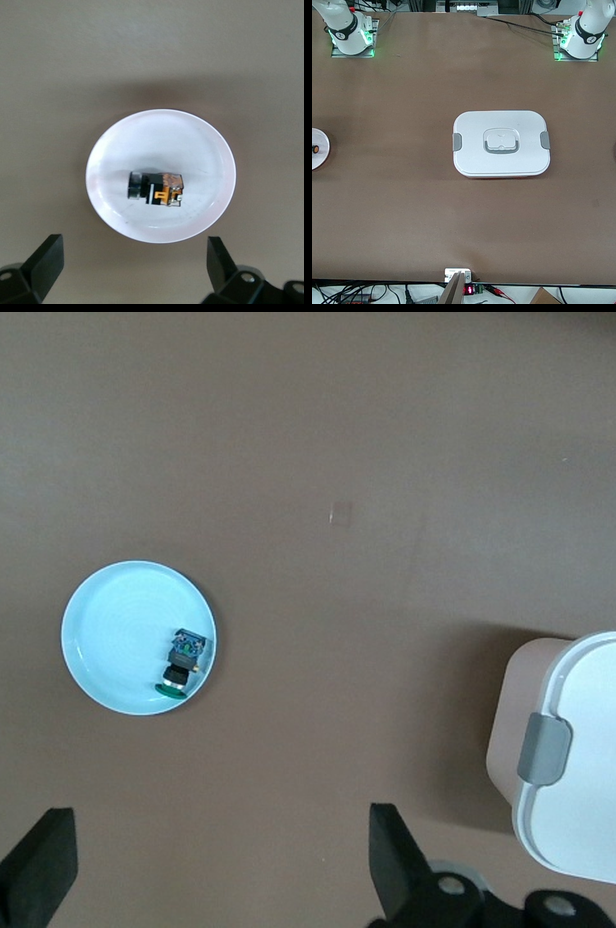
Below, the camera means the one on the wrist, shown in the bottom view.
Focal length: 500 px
Q1. Would you mind estimating how wide the blue plate at pixel [107, 631] is, in centimetres? A rough figure will do.
A1. ~19 cm

Q2. What is the distance between the camera and the blue plate at pixel [107, 631], in centimetres? A rough figure will do.
A2. ~60 cm

